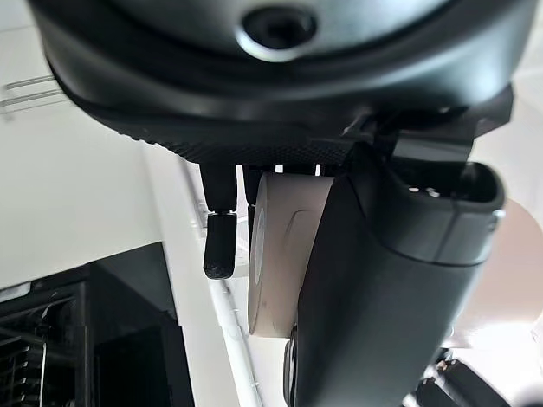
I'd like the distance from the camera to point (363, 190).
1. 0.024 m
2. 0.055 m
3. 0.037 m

2

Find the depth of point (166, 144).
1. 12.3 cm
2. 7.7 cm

2

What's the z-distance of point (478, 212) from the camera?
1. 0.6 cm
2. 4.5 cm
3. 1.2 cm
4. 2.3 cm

2

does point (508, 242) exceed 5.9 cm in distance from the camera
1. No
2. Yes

2

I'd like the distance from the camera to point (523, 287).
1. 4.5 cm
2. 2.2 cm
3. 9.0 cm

3

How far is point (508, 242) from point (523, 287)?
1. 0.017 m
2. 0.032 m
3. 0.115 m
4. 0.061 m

1

